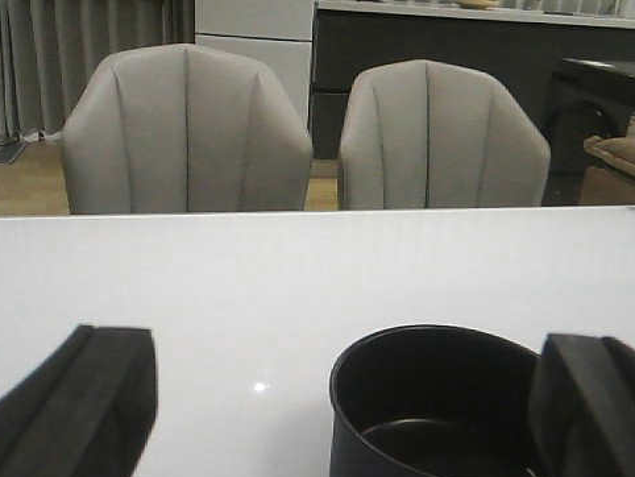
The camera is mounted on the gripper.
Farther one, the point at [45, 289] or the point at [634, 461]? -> The point at [45, 289]
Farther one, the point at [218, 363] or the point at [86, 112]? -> The point at [86, 112]
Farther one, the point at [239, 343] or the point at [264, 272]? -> The point at [264, 272]
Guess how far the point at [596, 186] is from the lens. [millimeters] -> 1898 mm
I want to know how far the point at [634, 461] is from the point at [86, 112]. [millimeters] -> 1279 mm
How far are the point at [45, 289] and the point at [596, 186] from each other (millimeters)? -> 1649 mm
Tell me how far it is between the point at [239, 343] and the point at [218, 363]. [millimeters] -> 38 mm
